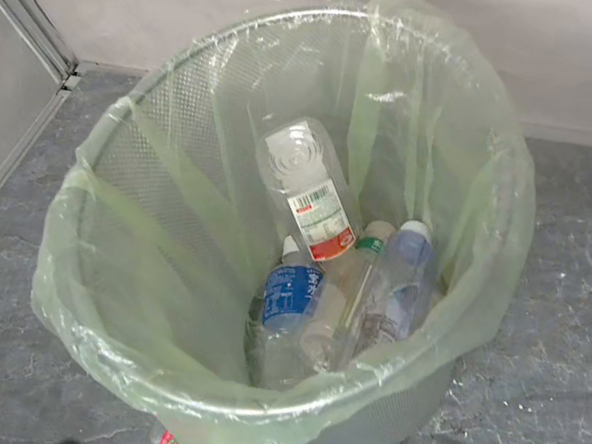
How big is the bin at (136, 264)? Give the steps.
Actual span ≈ 26.7 cm
Opposite edges: (152, 414), (452, 24)
Span in pixels = sqrt((452 - 152)^2 + (414 - 24)^2) = 492 px
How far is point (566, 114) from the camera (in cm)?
62.1
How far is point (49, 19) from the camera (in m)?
0.78
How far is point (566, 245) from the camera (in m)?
0.55
